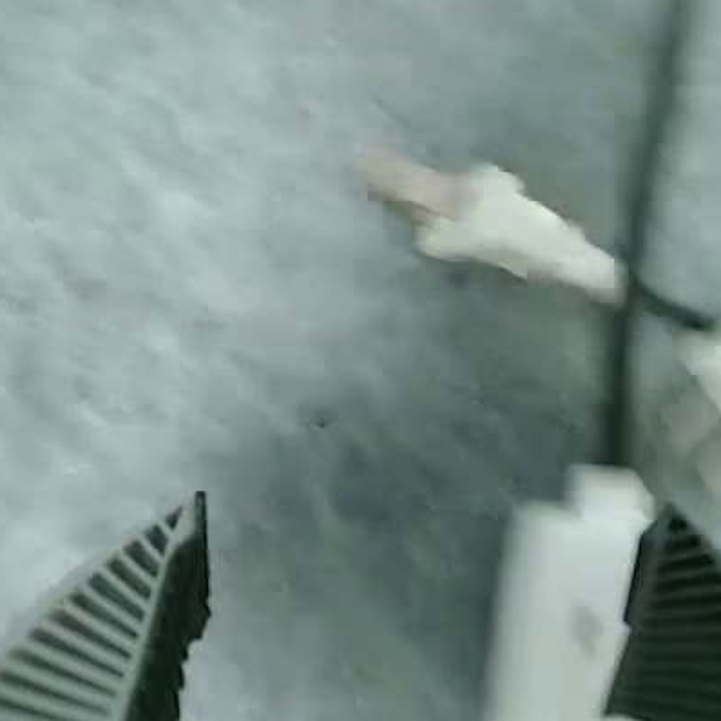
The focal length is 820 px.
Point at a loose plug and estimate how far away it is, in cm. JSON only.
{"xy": [495, 229], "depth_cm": 13.9}
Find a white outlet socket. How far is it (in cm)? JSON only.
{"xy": [553, 636], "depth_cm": 13.6}
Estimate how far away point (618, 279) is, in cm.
15.8
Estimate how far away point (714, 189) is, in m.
0.163
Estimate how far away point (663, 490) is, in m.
0.157
